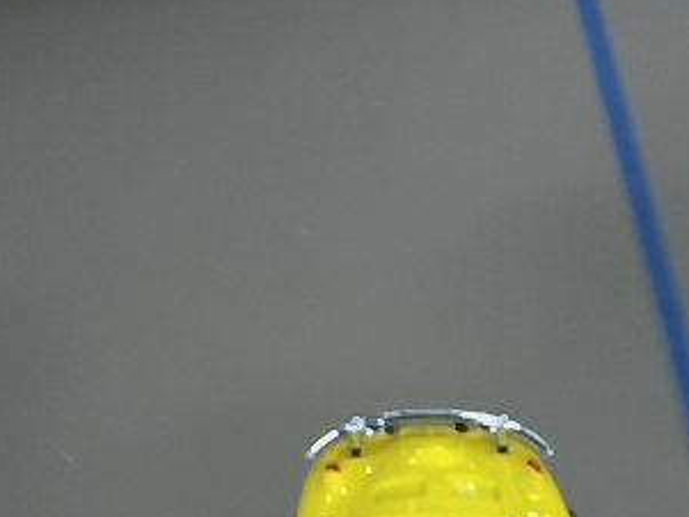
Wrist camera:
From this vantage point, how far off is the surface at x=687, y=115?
Approx. 41.1 cm.
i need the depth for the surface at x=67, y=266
Approx. 38.2 cm.
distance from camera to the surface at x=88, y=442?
Approx. 36.2 cm.
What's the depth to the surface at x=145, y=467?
Approx. 36.0 cm.
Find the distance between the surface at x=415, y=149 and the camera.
Approx. 40.2 cm.
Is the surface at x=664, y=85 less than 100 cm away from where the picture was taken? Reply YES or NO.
YES.
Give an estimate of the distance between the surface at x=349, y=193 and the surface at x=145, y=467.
Approx. 12.2 cm.
